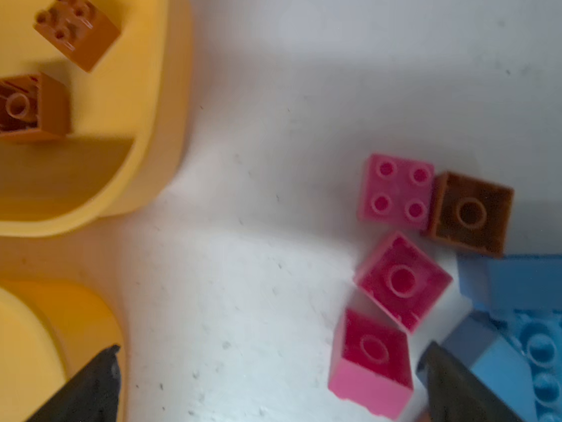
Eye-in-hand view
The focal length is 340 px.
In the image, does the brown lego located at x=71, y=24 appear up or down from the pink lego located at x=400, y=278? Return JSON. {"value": "up"}
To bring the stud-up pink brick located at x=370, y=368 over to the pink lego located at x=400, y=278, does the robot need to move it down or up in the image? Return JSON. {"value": "up"}
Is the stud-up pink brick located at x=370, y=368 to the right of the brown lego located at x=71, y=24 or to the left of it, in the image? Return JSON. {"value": "right"}
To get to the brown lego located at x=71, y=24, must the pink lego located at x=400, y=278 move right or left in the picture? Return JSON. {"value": "left"}
